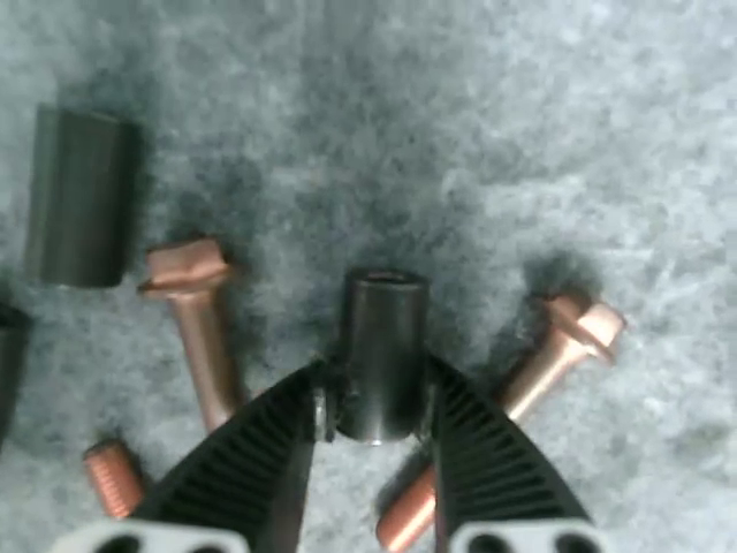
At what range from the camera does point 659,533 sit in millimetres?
125

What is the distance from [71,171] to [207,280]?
3.1 centimetres

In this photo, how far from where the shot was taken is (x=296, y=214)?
108mm

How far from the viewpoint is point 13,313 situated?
0.359ft

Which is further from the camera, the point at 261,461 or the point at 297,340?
the point at 297,340

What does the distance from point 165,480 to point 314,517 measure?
1.94 inches

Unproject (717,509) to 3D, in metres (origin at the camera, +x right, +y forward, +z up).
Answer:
(0.080, 0.124, -0.056)

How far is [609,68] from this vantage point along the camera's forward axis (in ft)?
0.340

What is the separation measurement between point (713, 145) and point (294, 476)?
106 mm

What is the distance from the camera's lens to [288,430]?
3.87 inches

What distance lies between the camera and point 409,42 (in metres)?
0.102

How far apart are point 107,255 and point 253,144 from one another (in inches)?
1.41

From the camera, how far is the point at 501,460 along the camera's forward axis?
9.2 cm

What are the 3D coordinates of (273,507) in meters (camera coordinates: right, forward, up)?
(-0.018, 0.084, -0.037)

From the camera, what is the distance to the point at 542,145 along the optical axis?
0.106 metres

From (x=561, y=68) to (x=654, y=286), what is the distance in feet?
0.164

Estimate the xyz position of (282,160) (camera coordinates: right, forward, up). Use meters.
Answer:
(-0.020, 0.106, 0.024)

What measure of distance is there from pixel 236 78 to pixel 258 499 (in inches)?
3.04

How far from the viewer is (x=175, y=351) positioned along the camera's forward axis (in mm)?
114
